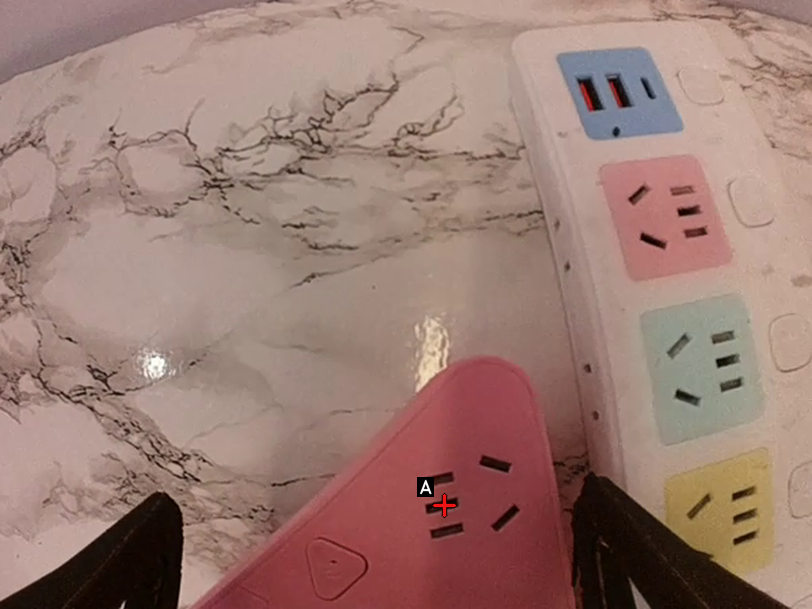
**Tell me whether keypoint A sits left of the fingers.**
no

